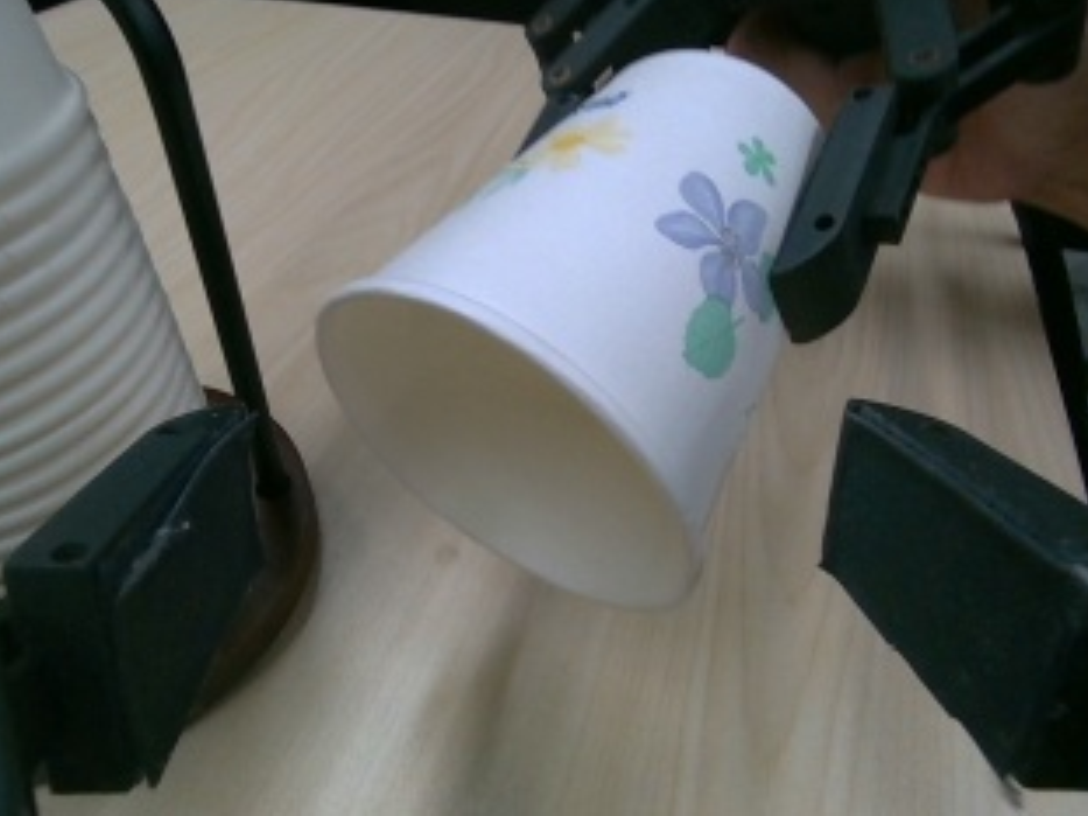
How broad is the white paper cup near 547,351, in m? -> I'd estimate 0.057 metres.
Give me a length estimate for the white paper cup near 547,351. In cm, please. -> close to 9.0 centimetres
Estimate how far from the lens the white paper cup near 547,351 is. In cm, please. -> Looks like 9.0 centimetres.
